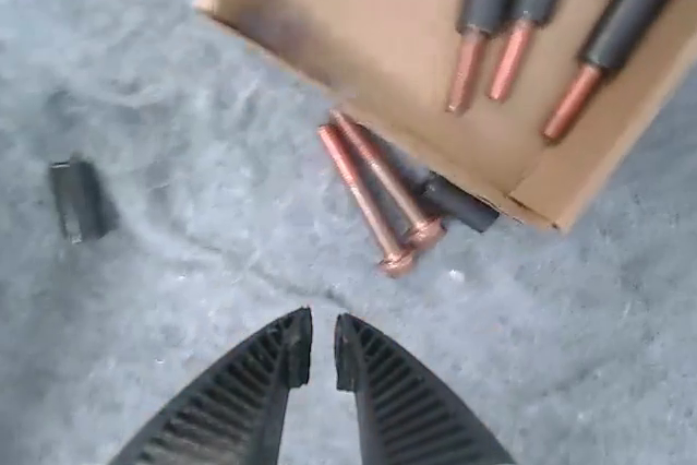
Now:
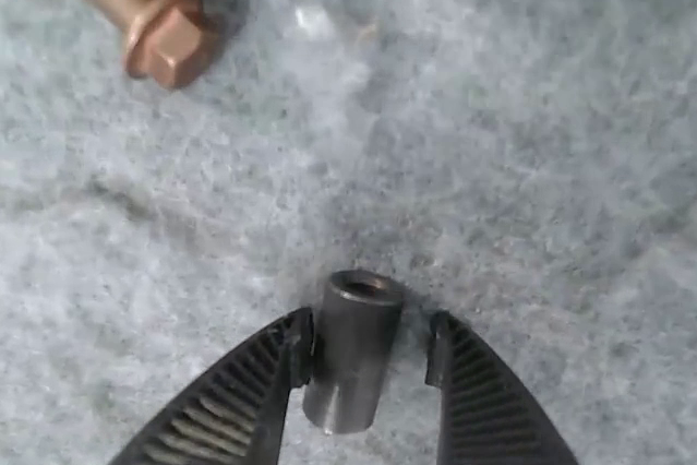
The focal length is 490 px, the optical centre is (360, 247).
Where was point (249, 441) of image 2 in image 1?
on the gripper
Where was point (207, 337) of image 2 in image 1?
hidden
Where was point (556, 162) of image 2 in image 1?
[529, 358]
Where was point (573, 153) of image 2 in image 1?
[537, 357]
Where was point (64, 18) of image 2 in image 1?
[349, 235]
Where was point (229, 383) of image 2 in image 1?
on the gripper
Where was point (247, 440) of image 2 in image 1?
on the gripper
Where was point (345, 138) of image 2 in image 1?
[445, 319]
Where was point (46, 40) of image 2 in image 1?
[336, 241]
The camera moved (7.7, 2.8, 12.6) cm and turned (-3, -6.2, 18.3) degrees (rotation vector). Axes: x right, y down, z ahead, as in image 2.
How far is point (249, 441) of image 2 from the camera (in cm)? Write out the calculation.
Same point in image 1: it moves with the camera, so can't triangulate
Estimated depth ≈ 8.3 cm
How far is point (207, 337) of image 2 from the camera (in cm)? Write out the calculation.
Same point in image 1: hidden, so can't triangulate
Estimated depth ≈ 12.4 cm
